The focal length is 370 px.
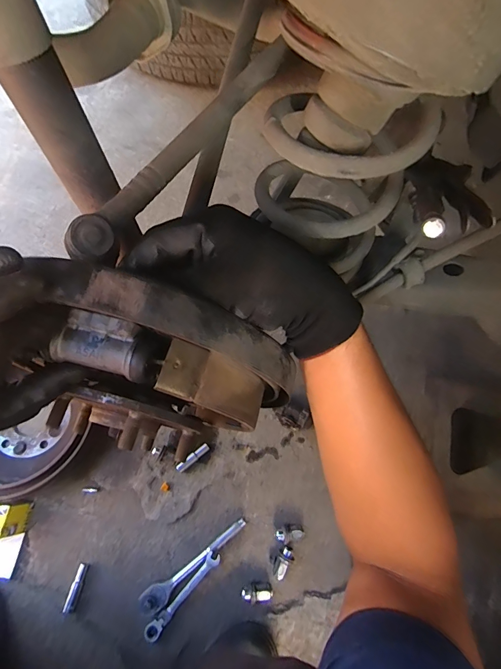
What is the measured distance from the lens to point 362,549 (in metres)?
0.28

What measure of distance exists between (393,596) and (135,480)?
0.50 metres

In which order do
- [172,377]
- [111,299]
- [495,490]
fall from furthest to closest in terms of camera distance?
1. [495,490]
2. [172,377]
3. [111,299]

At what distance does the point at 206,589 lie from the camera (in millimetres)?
585

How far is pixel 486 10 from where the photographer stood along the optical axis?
0.558ft

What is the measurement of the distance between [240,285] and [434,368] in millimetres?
634

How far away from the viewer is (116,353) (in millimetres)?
249

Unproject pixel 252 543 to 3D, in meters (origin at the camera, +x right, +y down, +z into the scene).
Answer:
(0.003, 0.346, 0.609)

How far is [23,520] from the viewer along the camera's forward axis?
59.4 cm

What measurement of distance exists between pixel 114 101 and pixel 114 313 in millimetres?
1069

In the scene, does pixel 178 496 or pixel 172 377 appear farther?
pixel 178 496

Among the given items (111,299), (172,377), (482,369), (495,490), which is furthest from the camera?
(482,369)

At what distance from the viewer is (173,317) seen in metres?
0.23

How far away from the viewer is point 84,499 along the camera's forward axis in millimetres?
625

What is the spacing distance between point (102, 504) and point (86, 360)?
48.3 cm

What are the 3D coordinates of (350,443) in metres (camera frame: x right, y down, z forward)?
(0.075, 0.083, 0.278)

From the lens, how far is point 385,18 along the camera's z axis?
174 millimetres

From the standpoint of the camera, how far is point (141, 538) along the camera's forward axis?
608mm

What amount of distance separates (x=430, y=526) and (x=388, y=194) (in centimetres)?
26.0

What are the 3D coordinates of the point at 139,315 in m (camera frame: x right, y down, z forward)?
(-0.066, -0.011, 0.220)

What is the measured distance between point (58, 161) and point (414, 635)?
419 millimetres

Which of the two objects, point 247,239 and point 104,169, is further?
point 104,169
